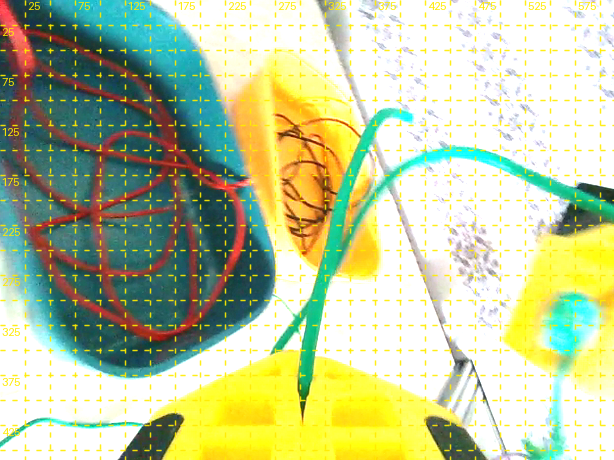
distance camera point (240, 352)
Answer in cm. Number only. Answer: 32.6
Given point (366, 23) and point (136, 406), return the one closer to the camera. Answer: point (136, 406)
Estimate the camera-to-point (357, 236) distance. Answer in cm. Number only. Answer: 44.2
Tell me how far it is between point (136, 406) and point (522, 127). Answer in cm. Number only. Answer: 63.3
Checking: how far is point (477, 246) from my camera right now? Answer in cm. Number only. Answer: 67.1
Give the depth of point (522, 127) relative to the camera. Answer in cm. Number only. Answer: 60.2
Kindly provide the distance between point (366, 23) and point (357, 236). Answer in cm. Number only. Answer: 47.1
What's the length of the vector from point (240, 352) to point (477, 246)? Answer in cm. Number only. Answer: 49.9
